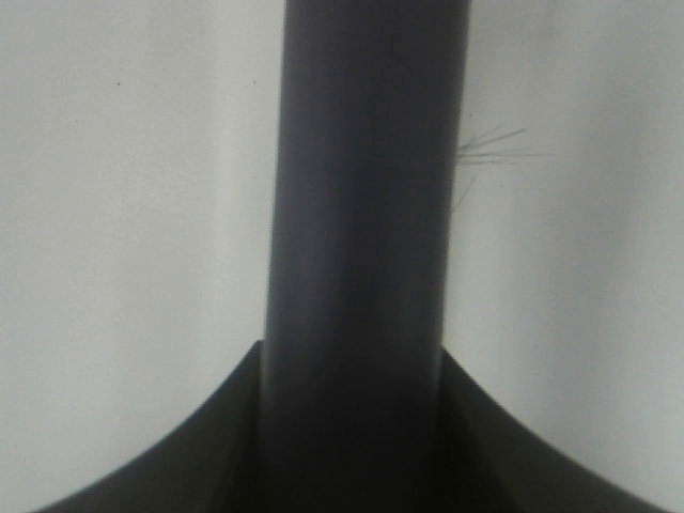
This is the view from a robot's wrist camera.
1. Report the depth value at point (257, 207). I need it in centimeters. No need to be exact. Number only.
24
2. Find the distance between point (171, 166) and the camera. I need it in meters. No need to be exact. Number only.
0.23
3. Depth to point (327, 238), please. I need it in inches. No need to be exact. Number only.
3
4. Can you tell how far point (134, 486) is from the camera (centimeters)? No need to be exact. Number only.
7
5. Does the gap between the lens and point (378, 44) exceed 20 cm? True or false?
false
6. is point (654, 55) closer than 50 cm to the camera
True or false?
true
